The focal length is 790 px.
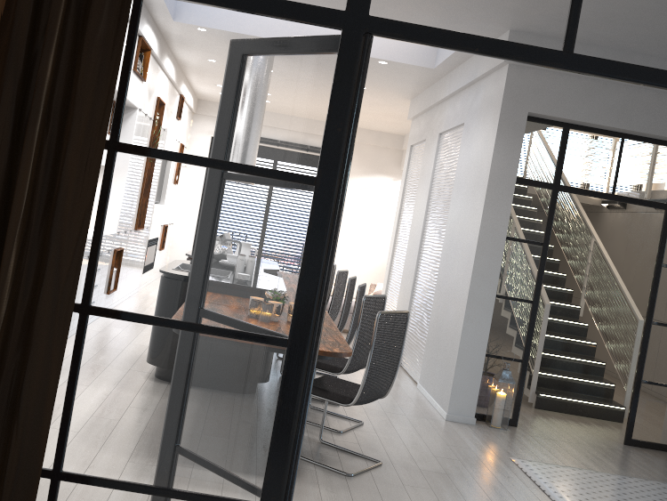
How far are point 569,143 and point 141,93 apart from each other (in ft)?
17.5

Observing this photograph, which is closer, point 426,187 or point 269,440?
point 269,440

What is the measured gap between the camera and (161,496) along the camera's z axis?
2.47 m

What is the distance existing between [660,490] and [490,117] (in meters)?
3.25

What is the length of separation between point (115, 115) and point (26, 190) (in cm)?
47

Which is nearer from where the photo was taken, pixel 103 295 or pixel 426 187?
pixel 103 295

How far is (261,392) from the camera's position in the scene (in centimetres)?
248

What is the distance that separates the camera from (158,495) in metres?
2.46

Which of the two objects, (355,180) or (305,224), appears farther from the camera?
(355,180)

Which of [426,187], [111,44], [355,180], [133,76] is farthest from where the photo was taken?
[355,180]

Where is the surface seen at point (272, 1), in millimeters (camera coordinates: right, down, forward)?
(-188, -771, 2407)

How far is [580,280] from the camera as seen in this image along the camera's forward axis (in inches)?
387

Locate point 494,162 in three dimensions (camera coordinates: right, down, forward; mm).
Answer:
(1360, -750, 6762)

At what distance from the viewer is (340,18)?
7.97 ft

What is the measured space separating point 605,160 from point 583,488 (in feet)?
9.66

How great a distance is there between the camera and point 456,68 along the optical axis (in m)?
8.44

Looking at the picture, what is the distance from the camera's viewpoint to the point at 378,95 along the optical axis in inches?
434

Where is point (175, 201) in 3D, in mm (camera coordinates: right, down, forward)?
(-491, -152, 2423)

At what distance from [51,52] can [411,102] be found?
923cm

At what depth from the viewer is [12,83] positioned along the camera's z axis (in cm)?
204

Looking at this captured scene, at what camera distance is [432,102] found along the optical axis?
9.43m

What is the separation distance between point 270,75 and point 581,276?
26.6ft

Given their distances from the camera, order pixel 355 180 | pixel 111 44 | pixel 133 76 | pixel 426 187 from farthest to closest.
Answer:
pixel 355 180 → pixel 426 187 → pixel 133 76 → pixel 111 44
